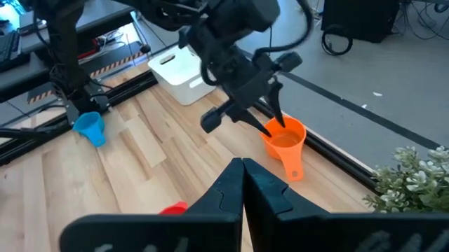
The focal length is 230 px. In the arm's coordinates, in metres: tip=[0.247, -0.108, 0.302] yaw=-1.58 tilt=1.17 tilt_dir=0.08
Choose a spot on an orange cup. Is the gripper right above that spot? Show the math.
Orange cup: at (287, 136)
Where the gripper would land: below the picture
Gap right in the picture ≈ 0.073 m
Gap up in the picture ≈ 0.261 m
Picture right, in the arm's axes = (cos(yaw), sin(yaw)) = (cos(-1.58), sin(-1.58)) = (-0.009, -1.000)
Picture up, in the arm's axes = (-sin(yaw), cos(yaw)) = (1.000, -0.009)
Move = gap right × picture right + gap up × picture up = 0.073 × (-0.009, -1.000) + 0.261 × (1.000, -0.009) = (0.260, -0.075) m
Target = tip + move = (0.247, -0.108) + (0.260, -0.075) = (0.507, -0.183) m
Length of the move = √(0.260² + (-0.075)²) = 0.271 m
Lined up (within 0.02 m)? 0.271 ≥ 0.02, so no
